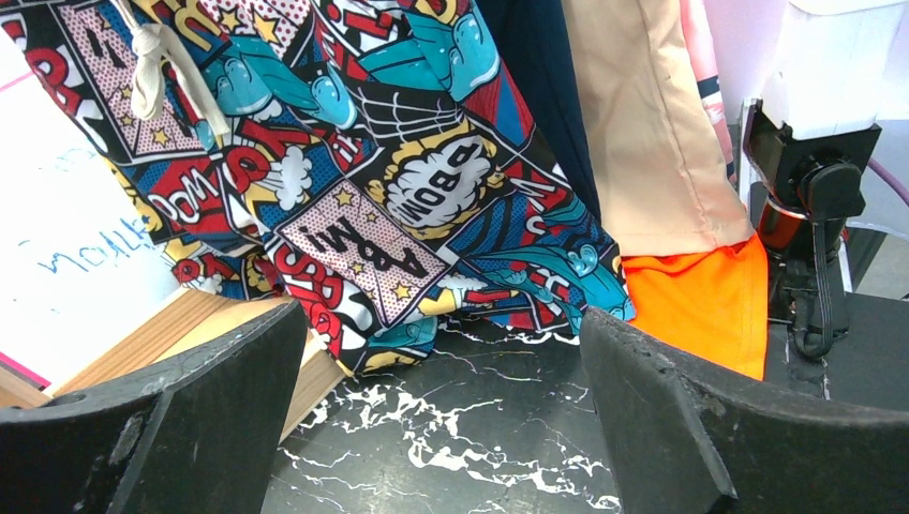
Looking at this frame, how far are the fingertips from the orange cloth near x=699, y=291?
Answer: 36.2cm
